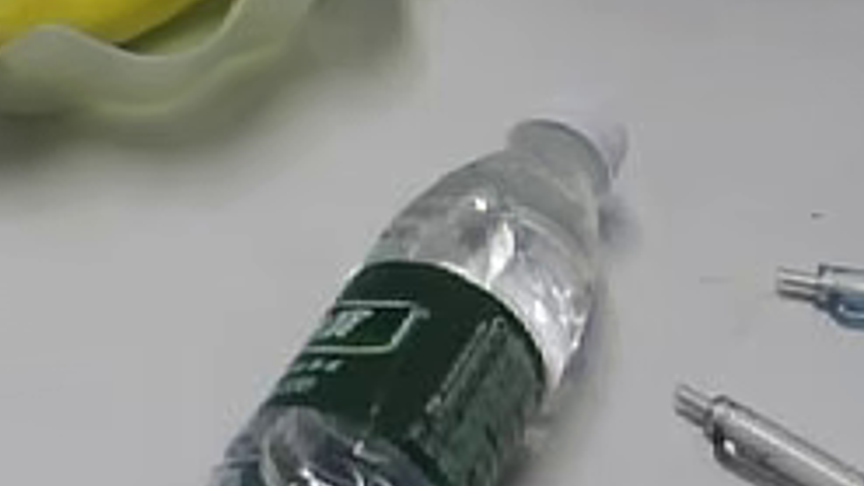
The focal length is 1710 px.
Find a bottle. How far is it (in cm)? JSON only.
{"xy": [355, 480], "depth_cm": 37.7}
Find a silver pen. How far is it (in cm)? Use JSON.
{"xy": [750, 445], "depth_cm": 43.6}
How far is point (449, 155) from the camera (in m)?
0.526
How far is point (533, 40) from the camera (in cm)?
56.3
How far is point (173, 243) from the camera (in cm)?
50.8
